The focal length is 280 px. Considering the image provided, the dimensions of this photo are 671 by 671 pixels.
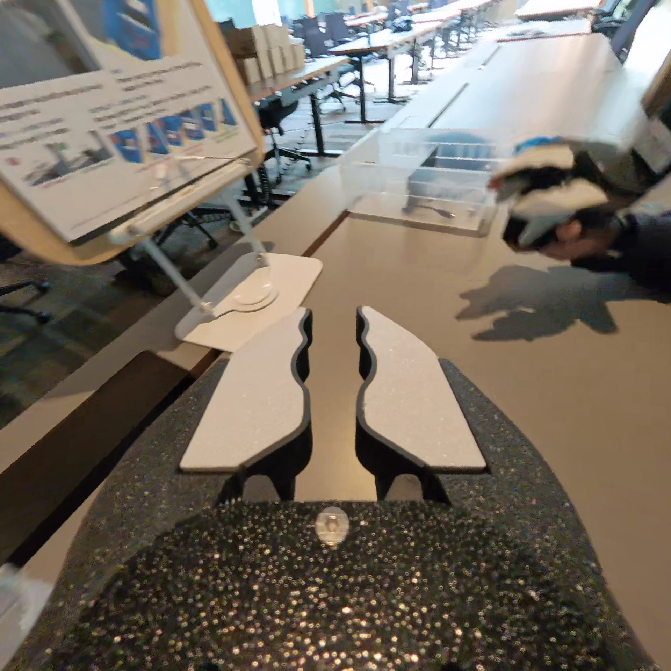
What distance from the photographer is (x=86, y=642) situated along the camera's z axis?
0.04 metres

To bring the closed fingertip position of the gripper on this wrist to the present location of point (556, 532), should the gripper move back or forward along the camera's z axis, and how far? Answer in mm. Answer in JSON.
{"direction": "back", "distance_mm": 91}

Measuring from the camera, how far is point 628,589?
0.658 ft

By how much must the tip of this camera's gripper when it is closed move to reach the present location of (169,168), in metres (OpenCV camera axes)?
(-0.197, -0.187, 0.192)

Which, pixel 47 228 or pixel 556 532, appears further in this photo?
pixel 47 228

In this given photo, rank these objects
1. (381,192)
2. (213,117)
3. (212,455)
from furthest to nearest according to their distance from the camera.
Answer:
1. (381,192)
2. (213,117)
3. (212,455)

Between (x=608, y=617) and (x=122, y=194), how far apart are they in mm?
420

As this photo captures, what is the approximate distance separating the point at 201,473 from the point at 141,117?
0.41 metres

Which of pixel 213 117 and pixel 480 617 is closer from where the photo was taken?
pixel 480 617

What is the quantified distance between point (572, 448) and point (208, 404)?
32.9 cm

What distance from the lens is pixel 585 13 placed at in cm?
297.8

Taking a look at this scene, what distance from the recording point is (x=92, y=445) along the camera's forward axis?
0.32 metres

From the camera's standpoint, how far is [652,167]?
0.27 meters

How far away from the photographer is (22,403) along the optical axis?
1334mm

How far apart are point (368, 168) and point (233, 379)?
0.54 m

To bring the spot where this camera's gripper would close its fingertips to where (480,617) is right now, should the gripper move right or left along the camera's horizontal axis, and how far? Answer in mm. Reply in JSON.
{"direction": "right", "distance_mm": 21}

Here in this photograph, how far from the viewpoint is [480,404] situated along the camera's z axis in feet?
0.25

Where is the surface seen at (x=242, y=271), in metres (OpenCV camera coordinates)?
(-0.165, -0.115, 0.502)

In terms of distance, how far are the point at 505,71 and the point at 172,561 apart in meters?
2.10

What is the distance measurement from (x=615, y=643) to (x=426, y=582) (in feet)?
0.09

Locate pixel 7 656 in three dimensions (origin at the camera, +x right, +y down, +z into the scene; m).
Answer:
(-0.204, 0.200, 0.175)

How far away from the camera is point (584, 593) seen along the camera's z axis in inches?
1.75

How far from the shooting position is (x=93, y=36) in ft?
0.88

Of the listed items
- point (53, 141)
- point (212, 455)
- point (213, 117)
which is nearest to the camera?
point (212, 455)

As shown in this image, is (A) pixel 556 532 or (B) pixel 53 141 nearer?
(A) pixel 556 532

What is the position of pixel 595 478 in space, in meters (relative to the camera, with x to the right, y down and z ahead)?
(0.228, 0.126, 0.246)

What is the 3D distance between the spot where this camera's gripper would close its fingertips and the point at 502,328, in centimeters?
30.9
